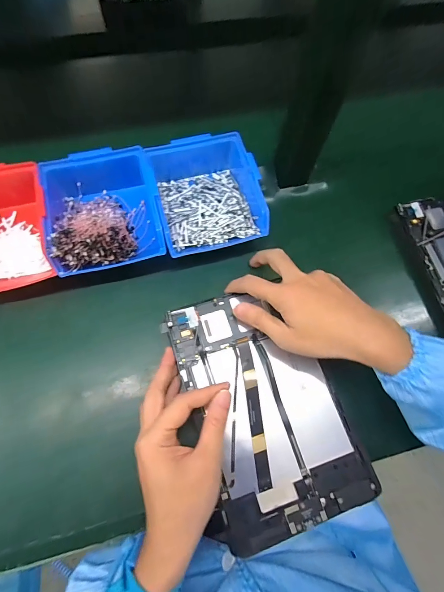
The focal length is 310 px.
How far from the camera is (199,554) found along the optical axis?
0.362m

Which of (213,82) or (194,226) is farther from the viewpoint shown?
(213,82)

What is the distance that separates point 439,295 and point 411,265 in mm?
51

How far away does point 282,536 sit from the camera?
0.945 feet

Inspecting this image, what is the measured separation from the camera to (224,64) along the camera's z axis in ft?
3.205

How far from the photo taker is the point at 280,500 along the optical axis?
30.0cm

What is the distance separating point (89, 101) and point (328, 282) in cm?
131.8

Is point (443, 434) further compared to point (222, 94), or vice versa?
point (222, 94)

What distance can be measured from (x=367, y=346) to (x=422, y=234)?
0.234 metres

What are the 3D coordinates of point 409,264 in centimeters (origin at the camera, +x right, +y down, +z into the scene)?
(25.3, -4.3, 42.3)

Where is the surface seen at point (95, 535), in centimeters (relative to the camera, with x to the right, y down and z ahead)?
(-12.2, 23.1, 30.3)

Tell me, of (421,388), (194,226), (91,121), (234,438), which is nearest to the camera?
(421,388)

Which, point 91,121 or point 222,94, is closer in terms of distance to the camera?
point 222,94

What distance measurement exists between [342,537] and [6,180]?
2.023 ft

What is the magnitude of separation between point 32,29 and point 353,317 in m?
1.295

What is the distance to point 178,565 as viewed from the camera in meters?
0.236

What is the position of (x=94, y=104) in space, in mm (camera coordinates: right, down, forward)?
(-499, -748, 1226)

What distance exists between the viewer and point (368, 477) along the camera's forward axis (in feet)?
1.009

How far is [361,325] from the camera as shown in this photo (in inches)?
11.00

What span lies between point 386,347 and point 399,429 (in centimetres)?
10.8

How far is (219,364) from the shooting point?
0.390 metres

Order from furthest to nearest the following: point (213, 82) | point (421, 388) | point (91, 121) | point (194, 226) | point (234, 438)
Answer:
point (91, 121) > point (213, 82) > point (194, 226) > point (234, 438) > point (421, 388)

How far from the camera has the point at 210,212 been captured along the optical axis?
0.401 m
